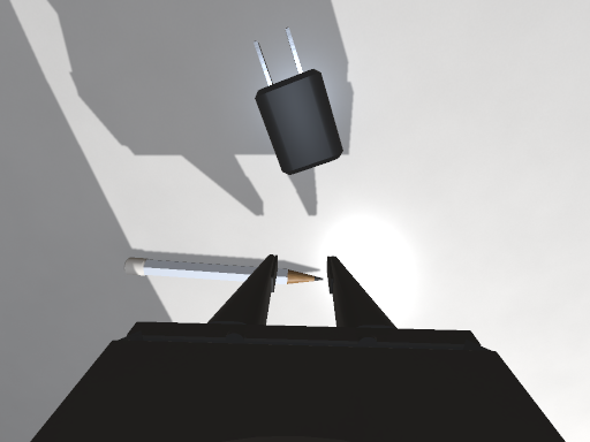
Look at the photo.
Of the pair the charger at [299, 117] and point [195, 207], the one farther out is point [195, 207].
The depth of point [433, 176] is 14.5 cm.
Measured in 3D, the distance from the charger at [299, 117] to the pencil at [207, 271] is 9.5 cm.
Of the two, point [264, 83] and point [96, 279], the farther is point [96, 279].
